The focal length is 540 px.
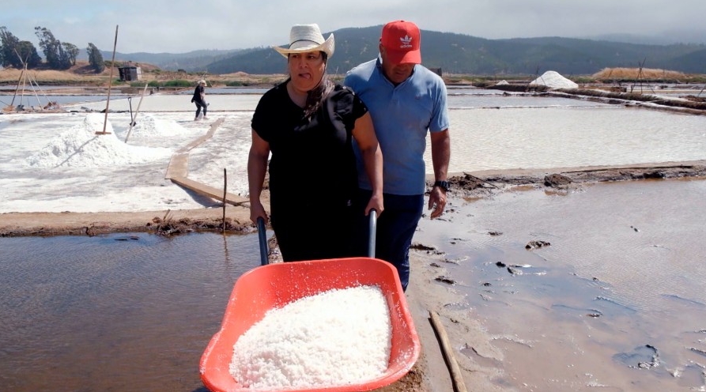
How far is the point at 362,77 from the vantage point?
2314mm

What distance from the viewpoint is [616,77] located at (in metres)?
48.3

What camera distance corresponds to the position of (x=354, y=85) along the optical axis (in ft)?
7.62

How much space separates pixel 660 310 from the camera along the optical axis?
342 cm

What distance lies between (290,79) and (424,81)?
0.60 meters

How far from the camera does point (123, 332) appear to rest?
3119 mm

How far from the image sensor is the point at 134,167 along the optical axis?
7825 mm

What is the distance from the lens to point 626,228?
16.9ft

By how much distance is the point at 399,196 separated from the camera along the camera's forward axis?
2.45 m

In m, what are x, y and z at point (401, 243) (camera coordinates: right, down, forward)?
(0.23, 0.22, 2.55)

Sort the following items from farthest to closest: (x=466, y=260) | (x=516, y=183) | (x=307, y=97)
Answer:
1. (x=516, y=183)
2. (x=466, y=260)
3. (x=307, y=97)

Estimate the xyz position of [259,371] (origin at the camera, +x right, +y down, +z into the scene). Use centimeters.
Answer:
(-25, 48, 147)

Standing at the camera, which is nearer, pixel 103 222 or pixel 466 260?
pixel 466 260

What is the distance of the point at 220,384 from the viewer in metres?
1.35

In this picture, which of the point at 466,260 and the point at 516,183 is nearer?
the point at 466,260

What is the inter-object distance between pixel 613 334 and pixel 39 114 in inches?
707

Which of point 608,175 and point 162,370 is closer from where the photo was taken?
point 162,370

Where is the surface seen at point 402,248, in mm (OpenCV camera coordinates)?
(235, 248, 2563)

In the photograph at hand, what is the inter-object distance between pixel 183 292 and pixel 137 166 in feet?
15.7

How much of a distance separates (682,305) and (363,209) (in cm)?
245

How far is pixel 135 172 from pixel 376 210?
611cm

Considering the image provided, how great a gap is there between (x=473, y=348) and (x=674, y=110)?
17223mm

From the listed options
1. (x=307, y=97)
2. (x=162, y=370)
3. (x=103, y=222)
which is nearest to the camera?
(x=307, y=97)
